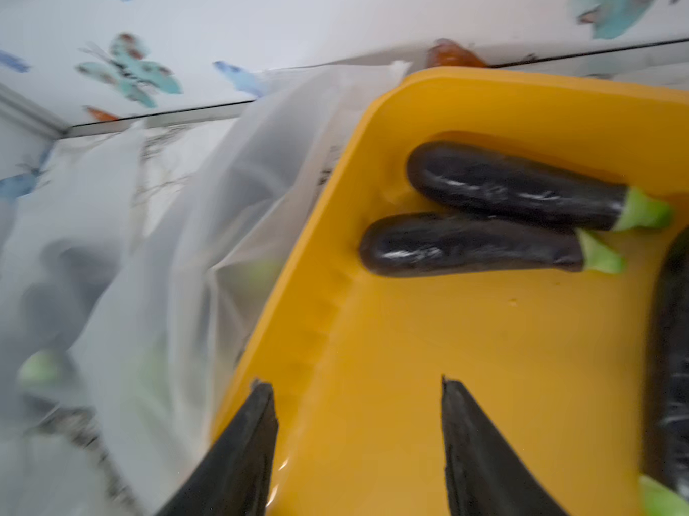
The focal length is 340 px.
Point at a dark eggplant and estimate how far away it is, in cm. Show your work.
Pixel: (425, 244)
Endpoints: (491, 218), (492, 269)
Span in the image = sqrt((492 - 491)**2 + (269 - 218)**2) = 51 px
Physical span ~ 3.0 cm
Distance = focal length * physical span / span in the image = 340 * 3.0 / 51 = 20.0 cm
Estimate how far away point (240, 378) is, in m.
0.199
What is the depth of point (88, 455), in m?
0.307
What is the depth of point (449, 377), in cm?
21.9
